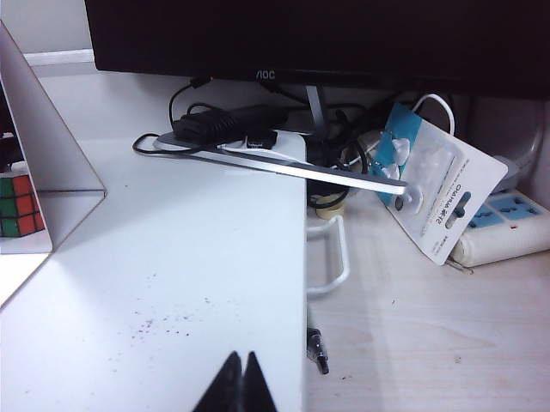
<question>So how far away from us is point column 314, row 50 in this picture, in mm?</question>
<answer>Point column 314, row 50 sits about 392 mm away.</answer>
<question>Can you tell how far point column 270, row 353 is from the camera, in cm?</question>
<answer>It's roughly 21.9 cm from the lens.</answer>
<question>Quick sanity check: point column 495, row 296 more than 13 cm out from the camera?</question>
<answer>yes</answer>
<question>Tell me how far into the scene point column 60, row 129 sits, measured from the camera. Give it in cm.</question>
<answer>It's 33.5 cm away.</answer>
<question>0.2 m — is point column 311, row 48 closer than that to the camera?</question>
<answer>no</answer>
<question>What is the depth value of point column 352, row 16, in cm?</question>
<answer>About 36.3 cm.</answer>
